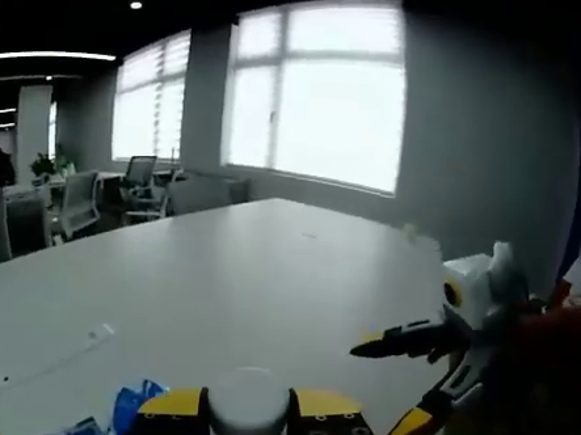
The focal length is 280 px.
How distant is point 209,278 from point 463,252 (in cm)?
192.0

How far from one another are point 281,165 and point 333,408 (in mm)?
2523

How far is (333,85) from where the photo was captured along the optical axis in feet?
7.075

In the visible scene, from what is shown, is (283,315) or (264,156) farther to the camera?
(264,156)

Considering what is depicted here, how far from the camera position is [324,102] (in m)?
2.230

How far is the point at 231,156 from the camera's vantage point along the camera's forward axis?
2.789 metres

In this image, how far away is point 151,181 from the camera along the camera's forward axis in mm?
2583

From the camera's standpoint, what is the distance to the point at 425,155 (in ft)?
6.110

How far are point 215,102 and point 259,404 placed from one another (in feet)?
9.810

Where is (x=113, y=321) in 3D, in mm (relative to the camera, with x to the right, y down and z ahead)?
(-343, 194, 431)

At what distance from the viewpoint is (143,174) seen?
8.614 ft

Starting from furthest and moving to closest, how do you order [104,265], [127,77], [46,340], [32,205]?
[127,77]
[32,205]
[104,265]
[46,340]

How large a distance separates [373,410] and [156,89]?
3.965 meters

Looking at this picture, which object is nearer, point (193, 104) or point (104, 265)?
point (104, 265)

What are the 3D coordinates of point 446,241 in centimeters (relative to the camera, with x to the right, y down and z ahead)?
(119.3, 14.8, 187.5)

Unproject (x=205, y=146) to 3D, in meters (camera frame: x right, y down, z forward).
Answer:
(-0.903, -0.791, 2.846)

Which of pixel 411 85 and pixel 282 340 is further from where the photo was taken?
pixel 411 85

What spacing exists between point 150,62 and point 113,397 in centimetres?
415.1

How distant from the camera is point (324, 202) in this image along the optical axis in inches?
91.15

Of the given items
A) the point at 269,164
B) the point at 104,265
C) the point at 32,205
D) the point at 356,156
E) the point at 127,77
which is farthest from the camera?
the point at 127,77

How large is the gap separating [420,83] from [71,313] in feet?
7.642

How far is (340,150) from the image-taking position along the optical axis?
2.249 m

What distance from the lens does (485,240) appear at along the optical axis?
169.6cm
